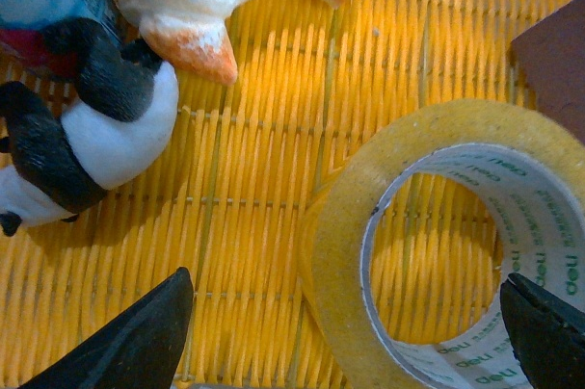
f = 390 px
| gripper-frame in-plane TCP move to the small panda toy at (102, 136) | left by 7.6 centimetres / up by 2.6 centimetres |
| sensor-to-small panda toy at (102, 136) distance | 12.5 centimetres |
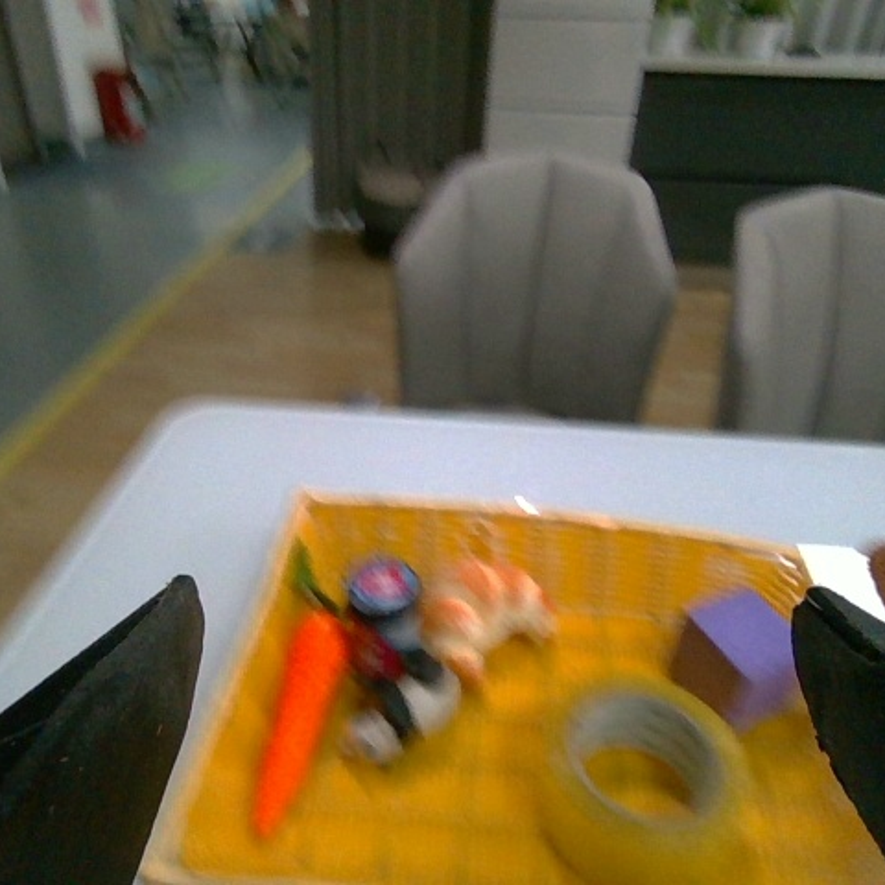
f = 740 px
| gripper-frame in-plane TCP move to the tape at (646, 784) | right by 11.6 centimetres / down by 29.5 centimetres |
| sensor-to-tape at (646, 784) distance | 40.8 centimetres |
